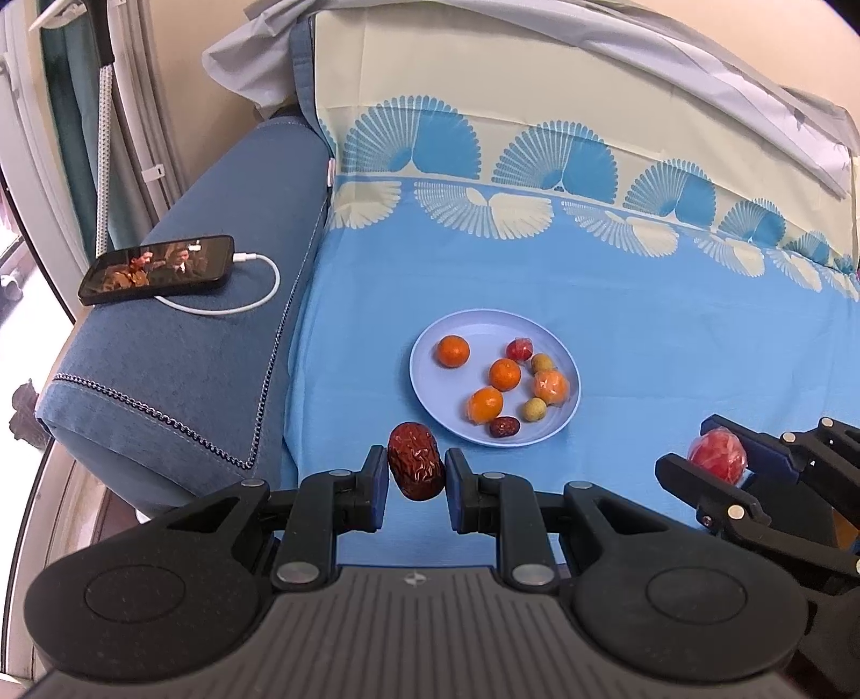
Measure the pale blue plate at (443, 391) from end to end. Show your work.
Actual size ~ 20.1 cm
Endpoints: (410, 378), (579, 378)
Size in the image = 579 - 410 = 169 px
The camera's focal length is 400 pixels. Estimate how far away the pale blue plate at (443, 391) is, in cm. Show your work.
Depth = focal length * actual size / size in the image = 400 * 20.1 / 169 = 47.6 cm
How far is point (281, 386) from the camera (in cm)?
41.6
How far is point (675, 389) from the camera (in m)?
0.469
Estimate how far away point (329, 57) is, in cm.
57.5
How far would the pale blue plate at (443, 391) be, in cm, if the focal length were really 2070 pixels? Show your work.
Depth = focal length * actual size / size in the image = 2070 * 20.1 / 169 = 246.2 cm
